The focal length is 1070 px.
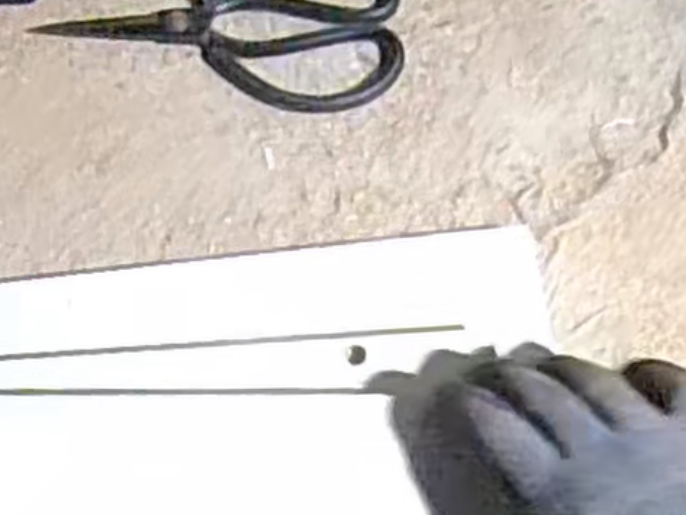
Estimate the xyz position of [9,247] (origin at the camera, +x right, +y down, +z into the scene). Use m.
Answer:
(-0.167, -0.005, 0.523)

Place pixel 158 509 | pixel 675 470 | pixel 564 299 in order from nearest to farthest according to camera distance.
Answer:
pixel 675 470, pixel 158 509, pixel 564 299

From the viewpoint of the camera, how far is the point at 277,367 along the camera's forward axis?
480 mm

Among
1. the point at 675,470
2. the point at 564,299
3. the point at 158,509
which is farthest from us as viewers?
the point at 564,299

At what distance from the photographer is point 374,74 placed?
0.564 meters

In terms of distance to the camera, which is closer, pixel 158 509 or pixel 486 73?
pixel 158 509

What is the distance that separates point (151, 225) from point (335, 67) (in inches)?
5.09

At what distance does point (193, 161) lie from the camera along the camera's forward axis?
21.29 inches

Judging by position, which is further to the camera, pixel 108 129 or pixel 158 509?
pixel 108 129

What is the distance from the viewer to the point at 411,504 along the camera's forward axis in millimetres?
443

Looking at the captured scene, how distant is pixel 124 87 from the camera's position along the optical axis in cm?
55.0

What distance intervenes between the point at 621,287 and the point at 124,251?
247mm

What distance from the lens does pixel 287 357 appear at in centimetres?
48.3

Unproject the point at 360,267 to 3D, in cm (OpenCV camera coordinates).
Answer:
(0.8, 0.5, 52.2)

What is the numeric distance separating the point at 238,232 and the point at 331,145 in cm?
6.7

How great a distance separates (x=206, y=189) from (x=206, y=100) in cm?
5.0

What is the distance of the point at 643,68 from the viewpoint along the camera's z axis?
57.4cm

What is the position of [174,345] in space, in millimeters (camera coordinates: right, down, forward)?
(-78, 41, 489)

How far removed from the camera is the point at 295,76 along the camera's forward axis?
560 mm

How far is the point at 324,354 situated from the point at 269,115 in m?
0.141

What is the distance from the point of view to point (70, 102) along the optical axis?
1.787 ft

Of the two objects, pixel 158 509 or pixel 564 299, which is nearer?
pixel 158 509

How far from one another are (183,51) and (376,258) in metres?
0.153
